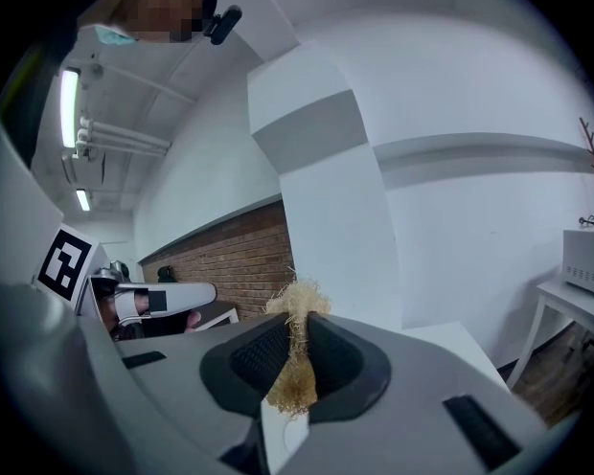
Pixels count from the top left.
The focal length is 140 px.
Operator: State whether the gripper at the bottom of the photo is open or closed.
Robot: Closed on an object
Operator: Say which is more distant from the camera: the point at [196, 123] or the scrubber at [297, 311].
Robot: the point at [196, 123]
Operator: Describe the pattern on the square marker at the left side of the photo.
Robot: Black and white blocky pattern
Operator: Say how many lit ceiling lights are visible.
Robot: There are two lit ceiling lights.
